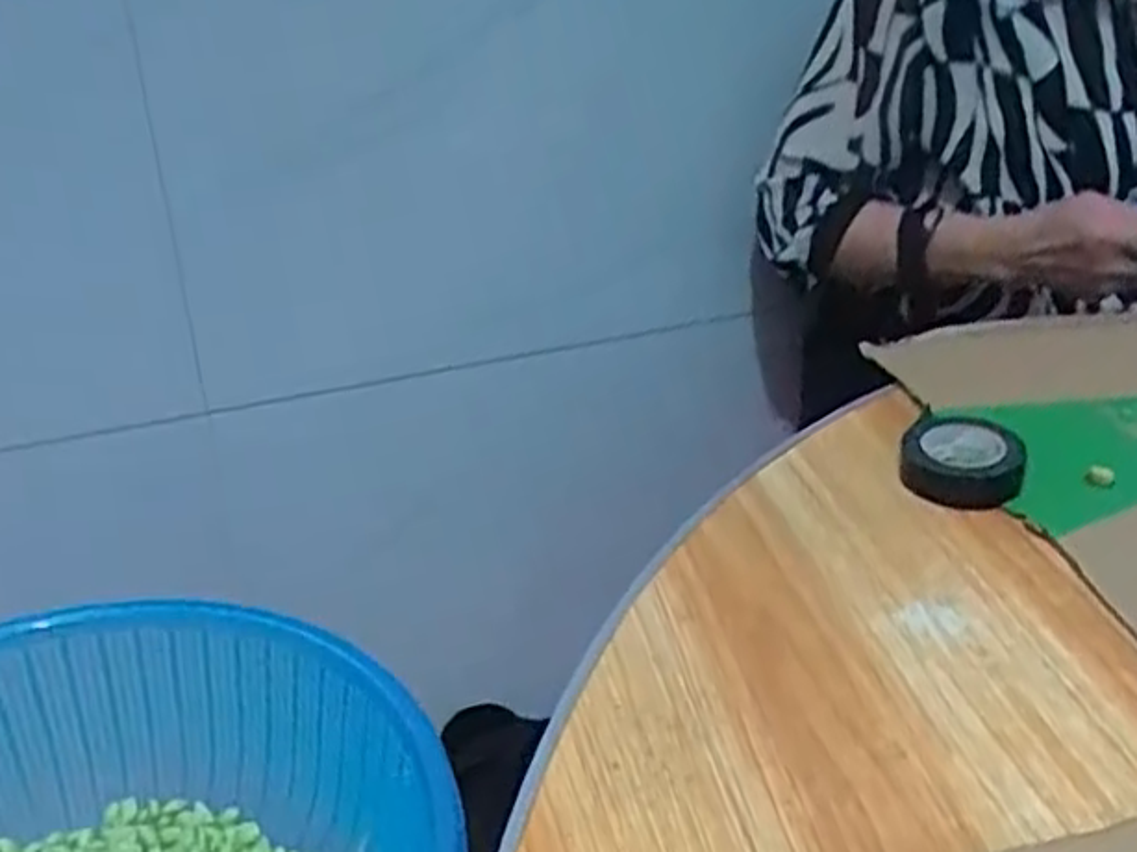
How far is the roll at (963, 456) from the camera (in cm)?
58.6
